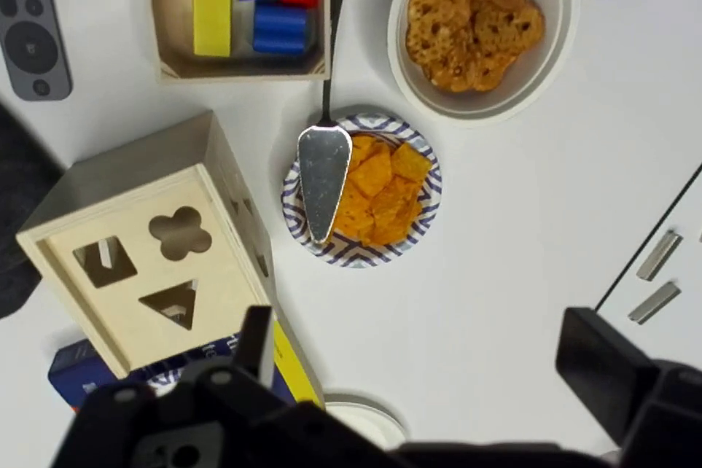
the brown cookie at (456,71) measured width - 4 cm
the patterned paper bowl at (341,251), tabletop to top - 3 cm
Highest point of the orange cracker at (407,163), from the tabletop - 4 cm
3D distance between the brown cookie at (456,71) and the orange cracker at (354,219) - 16 cm
